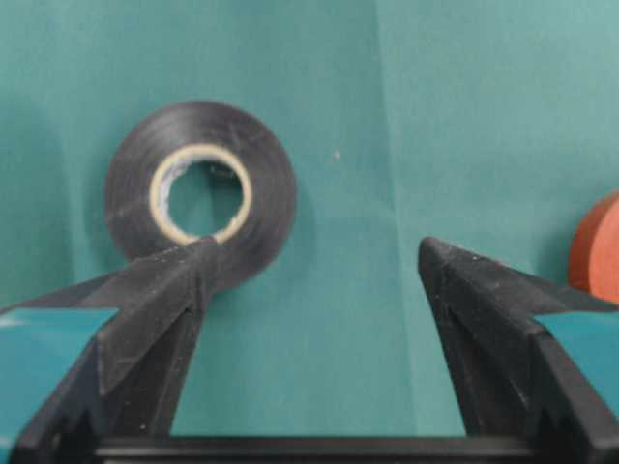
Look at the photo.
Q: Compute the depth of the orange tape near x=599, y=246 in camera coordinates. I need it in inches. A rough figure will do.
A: 9 in
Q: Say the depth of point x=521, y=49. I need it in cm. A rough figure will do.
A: 25 cm
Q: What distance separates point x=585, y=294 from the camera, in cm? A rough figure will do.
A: 11 cm
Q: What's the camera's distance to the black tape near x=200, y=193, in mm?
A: 240 mm
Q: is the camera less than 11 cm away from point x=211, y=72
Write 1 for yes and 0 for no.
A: 0
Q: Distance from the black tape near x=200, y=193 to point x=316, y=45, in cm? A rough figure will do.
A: 8 cm
